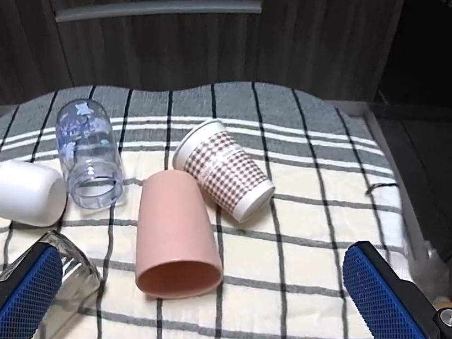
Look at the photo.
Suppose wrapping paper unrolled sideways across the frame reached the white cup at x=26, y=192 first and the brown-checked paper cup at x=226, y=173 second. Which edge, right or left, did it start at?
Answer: Left
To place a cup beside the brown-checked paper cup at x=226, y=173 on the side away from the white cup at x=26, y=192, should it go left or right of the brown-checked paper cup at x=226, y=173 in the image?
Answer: Right
